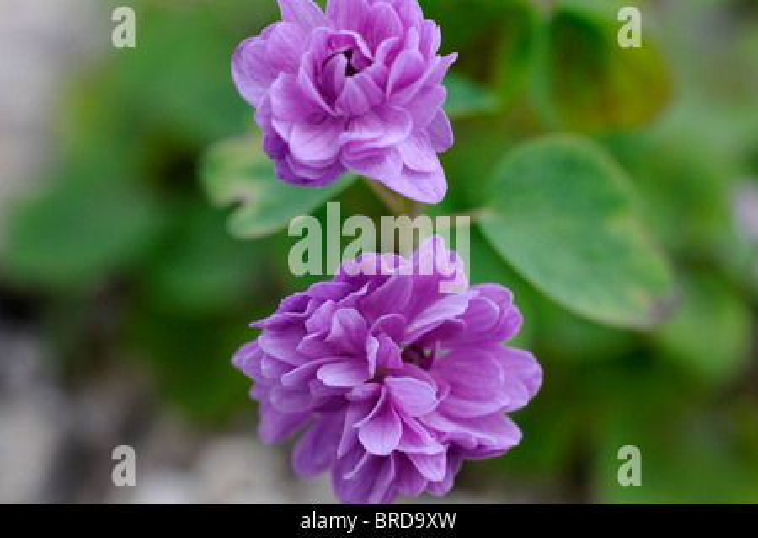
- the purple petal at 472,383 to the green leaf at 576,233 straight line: 2.5cm
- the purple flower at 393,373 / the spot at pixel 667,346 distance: 5.7cm
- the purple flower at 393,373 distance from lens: 9.1cm
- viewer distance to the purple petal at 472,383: 9.4cm
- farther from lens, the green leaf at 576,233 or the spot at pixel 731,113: The spot at pixel 731,113
